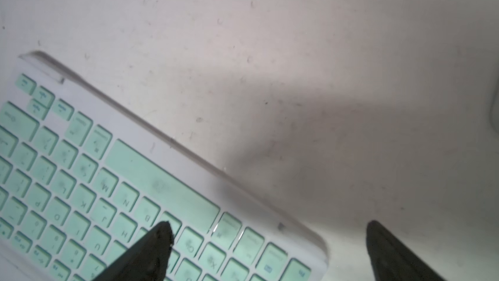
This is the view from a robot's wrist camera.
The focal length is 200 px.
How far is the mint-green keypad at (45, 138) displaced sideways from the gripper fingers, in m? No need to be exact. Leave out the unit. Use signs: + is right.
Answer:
-0.16
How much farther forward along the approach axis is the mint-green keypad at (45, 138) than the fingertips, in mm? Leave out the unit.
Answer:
55
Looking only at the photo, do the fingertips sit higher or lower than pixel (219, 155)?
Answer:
lower
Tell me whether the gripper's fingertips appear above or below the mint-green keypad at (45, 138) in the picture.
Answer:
below
